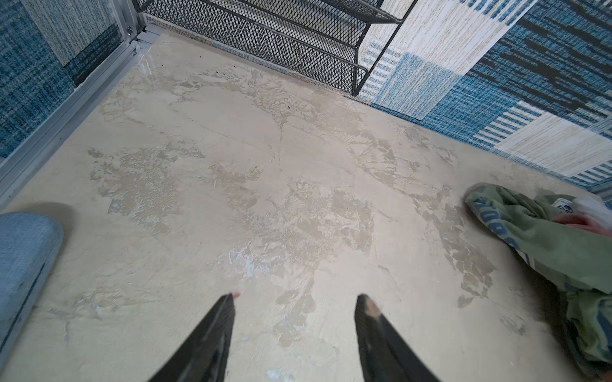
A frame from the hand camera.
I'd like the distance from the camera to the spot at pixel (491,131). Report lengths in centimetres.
51 centimetres
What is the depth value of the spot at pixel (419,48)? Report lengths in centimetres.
40 centimetres
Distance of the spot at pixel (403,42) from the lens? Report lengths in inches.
15 inches
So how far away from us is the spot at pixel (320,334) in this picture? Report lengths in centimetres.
25 centimetres
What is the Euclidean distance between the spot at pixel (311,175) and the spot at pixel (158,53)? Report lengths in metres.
0.33 metres
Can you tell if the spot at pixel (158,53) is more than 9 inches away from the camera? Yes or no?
yes
